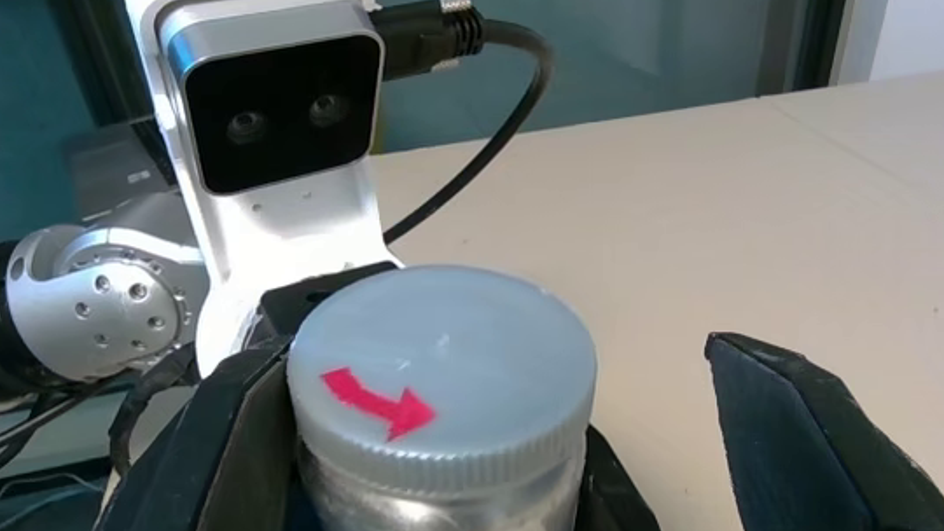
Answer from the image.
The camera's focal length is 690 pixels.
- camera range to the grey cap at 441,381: 12 centimeters.
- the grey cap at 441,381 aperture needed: 5 centimeters.
